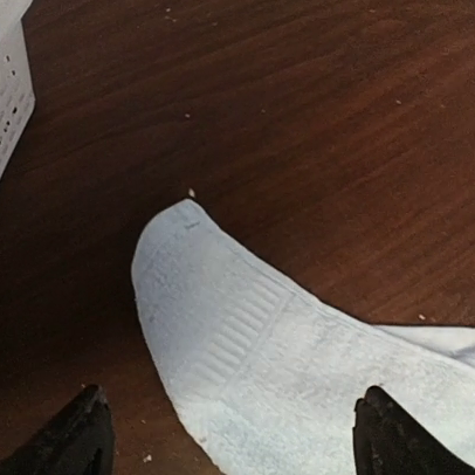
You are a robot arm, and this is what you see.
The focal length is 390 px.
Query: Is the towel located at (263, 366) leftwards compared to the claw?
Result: Nope.
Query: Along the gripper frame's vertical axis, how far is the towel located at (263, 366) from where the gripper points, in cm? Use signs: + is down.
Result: 7.3
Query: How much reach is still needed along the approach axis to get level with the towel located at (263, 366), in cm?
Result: 8.3
